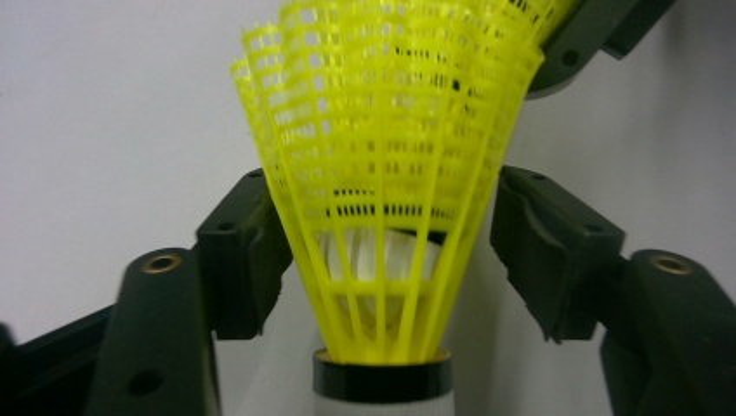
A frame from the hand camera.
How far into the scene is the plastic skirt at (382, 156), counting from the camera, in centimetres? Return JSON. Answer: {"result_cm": 6.5}
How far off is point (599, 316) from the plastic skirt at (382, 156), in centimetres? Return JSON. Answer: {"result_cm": 5.2}
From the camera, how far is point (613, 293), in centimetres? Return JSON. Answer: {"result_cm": 6.8}
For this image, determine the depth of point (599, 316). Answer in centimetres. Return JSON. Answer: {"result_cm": 7.2}
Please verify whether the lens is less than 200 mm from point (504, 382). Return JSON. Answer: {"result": true}
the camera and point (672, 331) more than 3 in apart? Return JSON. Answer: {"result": false}
